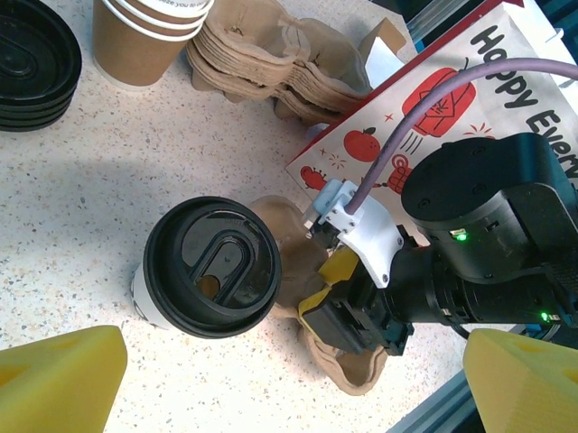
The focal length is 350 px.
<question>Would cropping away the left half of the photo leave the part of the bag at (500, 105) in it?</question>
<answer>Yes.</answer>
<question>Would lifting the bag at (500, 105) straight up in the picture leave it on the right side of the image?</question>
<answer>Yes.</answer>
